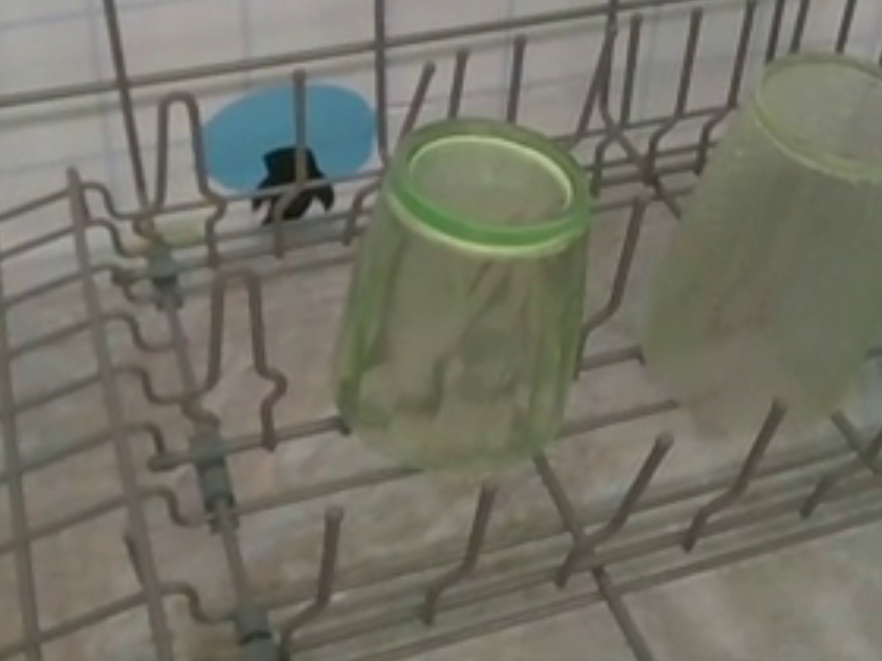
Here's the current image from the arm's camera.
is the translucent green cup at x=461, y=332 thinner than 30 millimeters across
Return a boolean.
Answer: False
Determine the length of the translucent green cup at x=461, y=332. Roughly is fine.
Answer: 115 millimeters.
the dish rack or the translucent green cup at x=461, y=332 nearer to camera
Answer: The translucent green cup.
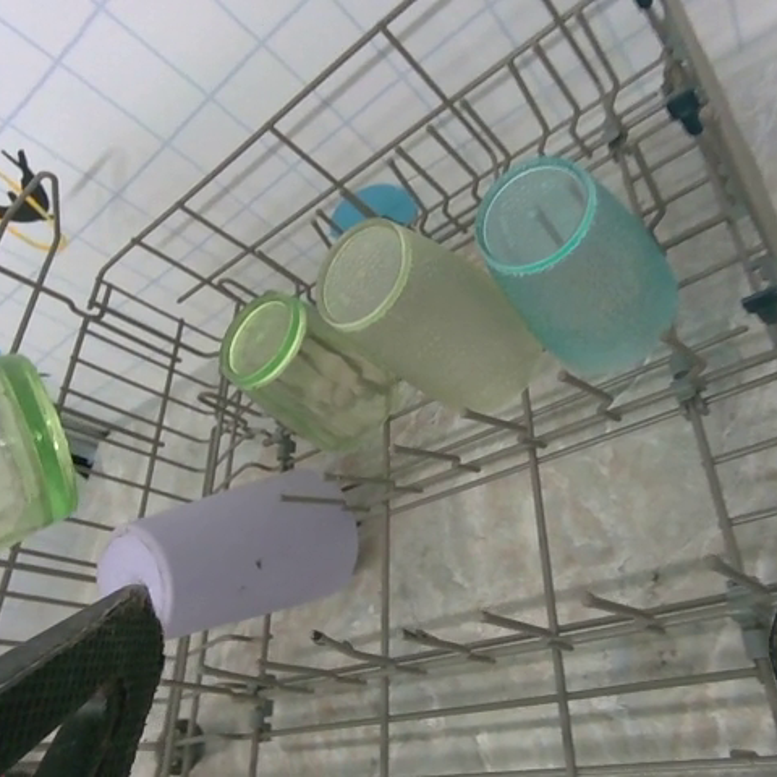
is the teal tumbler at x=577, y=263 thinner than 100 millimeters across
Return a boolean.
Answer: True
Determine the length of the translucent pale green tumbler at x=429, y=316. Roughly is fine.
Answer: 129 millimeters.
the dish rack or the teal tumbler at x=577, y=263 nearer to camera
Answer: The teal tumbler.
